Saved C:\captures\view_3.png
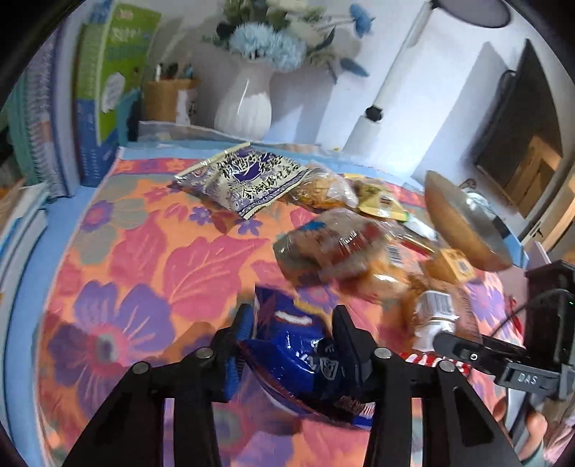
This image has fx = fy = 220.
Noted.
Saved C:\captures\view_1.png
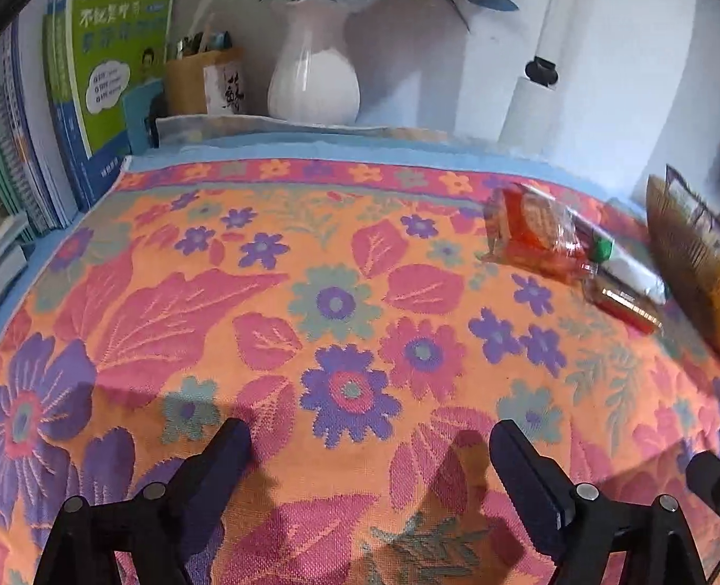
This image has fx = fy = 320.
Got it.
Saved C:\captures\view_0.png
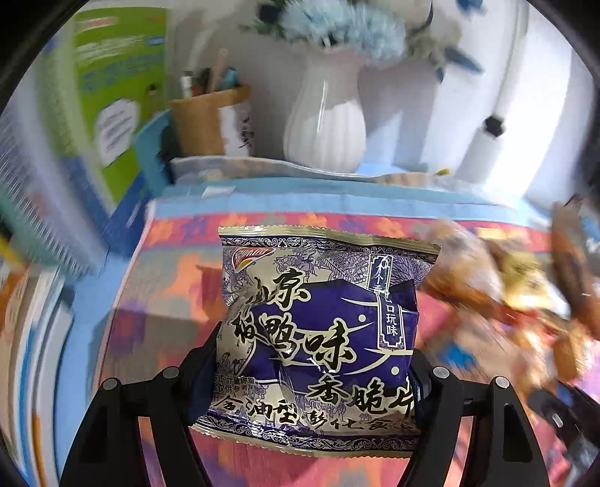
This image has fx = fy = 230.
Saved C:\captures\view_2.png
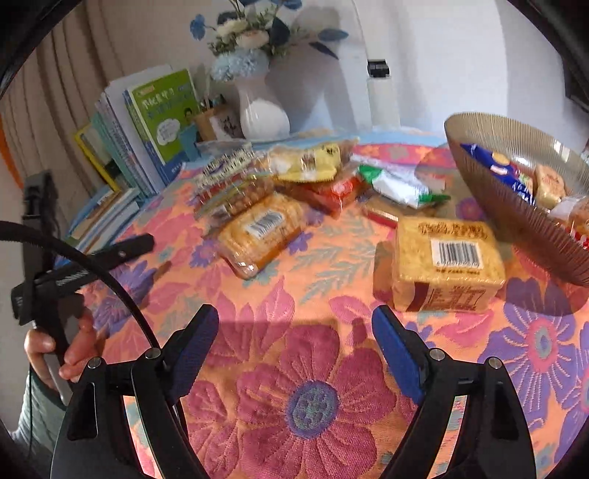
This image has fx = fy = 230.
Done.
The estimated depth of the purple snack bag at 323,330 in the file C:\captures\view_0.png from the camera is 8 centimeters.
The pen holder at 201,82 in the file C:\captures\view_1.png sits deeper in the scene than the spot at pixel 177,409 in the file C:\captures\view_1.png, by 14 centimeters.
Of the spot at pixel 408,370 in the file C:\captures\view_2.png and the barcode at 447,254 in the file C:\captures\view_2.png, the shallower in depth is the spot at pixel 408,370 in the file C:\captures\view_2.png.
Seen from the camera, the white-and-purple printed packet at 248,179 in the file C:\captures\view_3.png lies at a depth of 22 centimeters.
